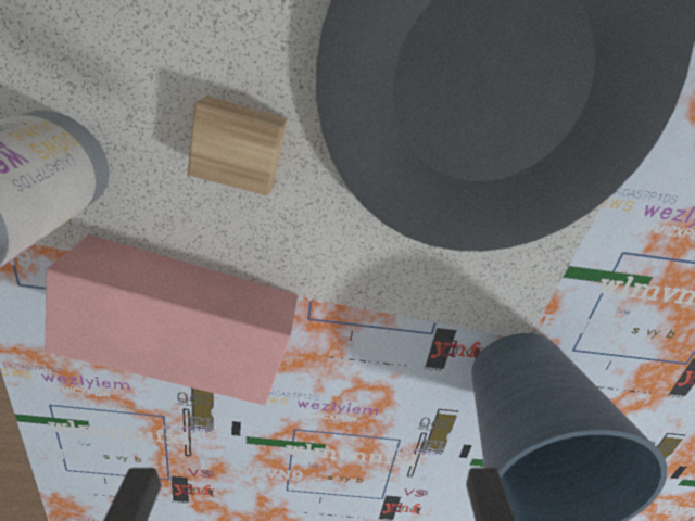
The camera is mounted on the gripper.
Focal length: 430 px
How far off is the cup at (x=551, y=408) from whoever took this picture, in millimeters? 223 mm.
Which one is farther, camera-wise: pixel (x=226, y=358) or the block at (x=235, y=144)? Pixel (x=226, y=358).
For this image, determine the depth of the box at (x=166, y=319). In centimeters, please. 23.3 cm.
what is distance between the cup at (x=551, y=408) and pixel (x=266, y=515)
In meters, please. 0.291 m.
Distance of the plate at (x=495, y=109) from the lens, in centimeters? 21.8 cm.
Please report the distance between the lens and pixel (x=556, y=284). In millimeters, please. 273 mm.
